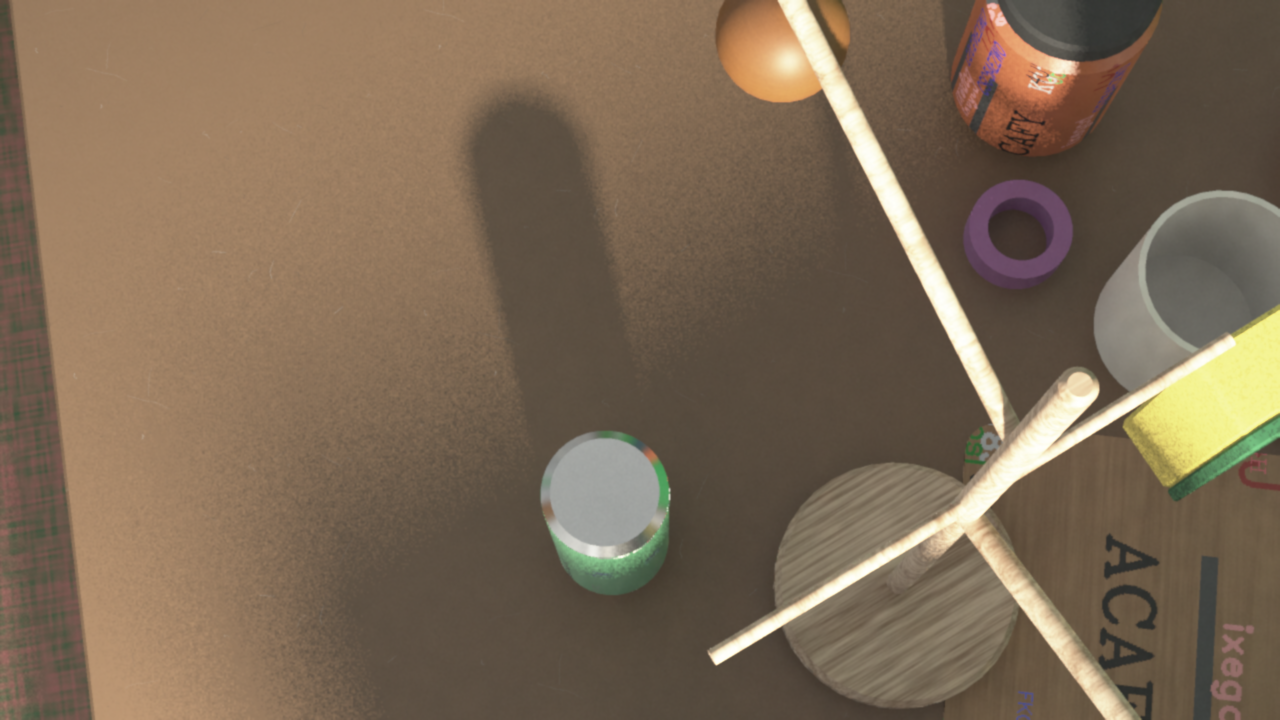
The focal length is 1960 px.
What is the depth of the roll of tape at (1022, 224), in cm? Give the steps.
Physical size ≈ 5.3 cm
Edge pixels: (994, 283), (1042, 185)
Apparent size = √((1042 - 994)² + (283 - 185)²) = 109 px
Depth = focal length · physical size / apparent size = 1960 · 5.3 / 109 = 95.3 cm
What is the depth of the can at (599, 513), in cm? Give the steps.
Physical size ≈ 5.1 cm
Edge pixels: (543, 513), (668, 513)
Apparent size = 668 - 543 = 125 px
Depth = focal length · physical size / apparent size = 1960 · 5.1 / 125 = 80.0 cm
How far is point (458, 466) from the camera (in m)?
0.94
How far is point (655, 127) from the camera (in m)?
0.98
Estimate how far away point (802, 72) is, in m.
0.58
